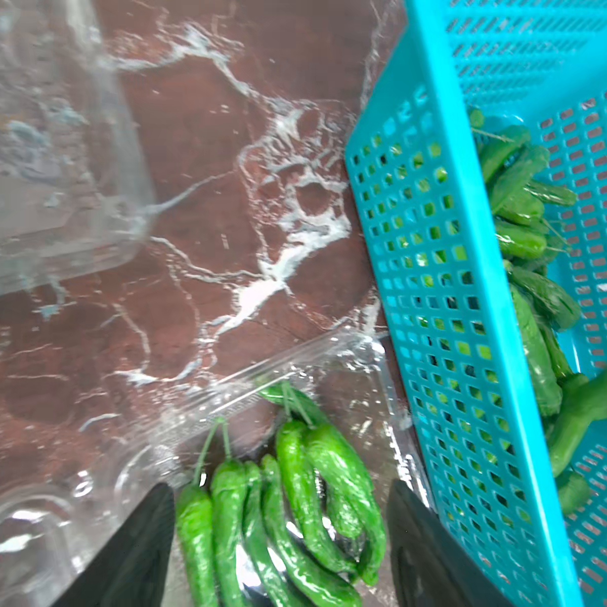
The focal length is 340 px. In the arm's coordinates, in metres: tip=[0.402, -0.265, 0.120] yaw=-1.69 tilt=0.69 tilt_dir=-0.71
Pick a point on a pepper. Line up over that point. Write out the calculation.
Pepper: at (332, 453)
Where the gripper would land: (201, 416)
Gap right in the image ≈ 0.058 m
Gap up in the image ≈ -0.015 m
Image right, in the arm's axes = (cos(yaw), sin(yaw)) = (cos(-1.69), sin(-1.69)) = (-0.119, -0.993)
Image up, in the arm's axes = (-sin(yaw), cos(yaw)) = (0.993, -0.119)
Move = gap right · image right + gap up · image up = 0.058 · (-0.119, -0.993) + (-0.015) · (0.993, -0.119) = (-0.022, -0.056) m
Target = tip + move = (0.402, -0.265) + (-0.022, -0.056) = (0.380, -0.321) m
Length of the move = √((-0.022)² + (-0.056)²) = 0.060 m
Lined up before moving (within 0.02 m)? 0.060 ≥ 0.02, so no
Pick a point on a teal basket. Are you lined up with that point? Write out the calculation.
Teal basket: at (605, 72)
Where the gripper would land: (201, 416)
Gap right in the image ≈ 0.278 m
Gap up in the image ≈ 0.224 m
Image right, in the arm's axes = (cos(yaw), sin(yaw)) = (cos(-1.69), sin(-1.69)) = (-0.119, -0.993)
Image up, in the arm's axes = (-sin(yaw), cos(yaw)) = (0.993, -0.119)
Move = gap right · image right + gap up · image up = 0.278 · (-0.119, -0.993) + 0.224 · (0.993, -0.119) = (0.189, -0.303) m
Target = tip + move = (0.402, -0.265) + (0.189, -0.303) = (0.591, -0.568) m
Length of the move = √(0.189² + (-0.303)²) = 0.357 m
Lined up (within 0.02 m)? 0.357 ≥ 0.02, so no
